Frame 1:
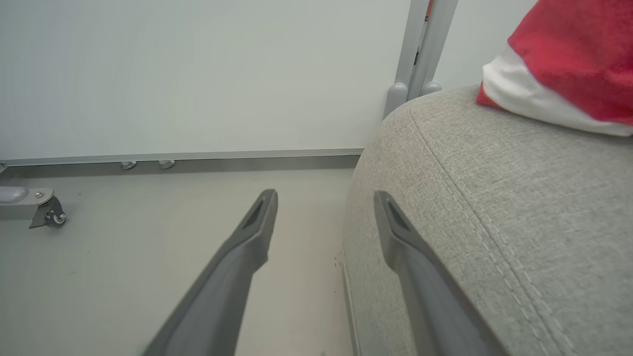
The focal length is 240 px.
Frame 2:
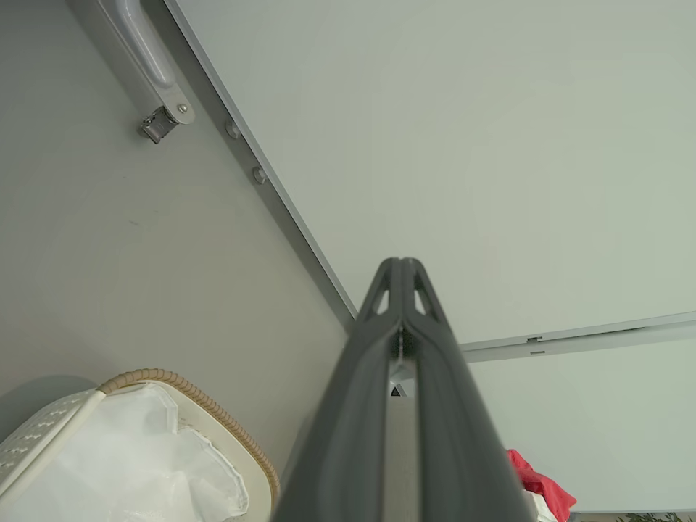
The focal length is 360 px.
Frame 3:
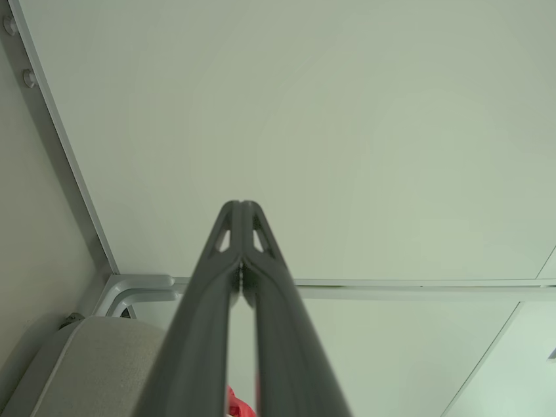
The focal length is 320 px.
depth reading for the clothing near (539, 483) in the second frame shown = 0.517 meters
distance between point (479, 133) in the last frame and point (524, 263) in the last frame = 0.407 meters
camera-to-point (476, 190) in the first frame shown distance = 0.131 meters
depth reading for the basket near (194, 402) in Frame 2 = 0.394 meters
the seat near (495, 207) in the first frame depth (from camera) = 0.121 meters
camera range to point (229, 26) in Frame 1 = 0.378 meters
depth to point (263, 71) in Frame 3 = 0.540 meters
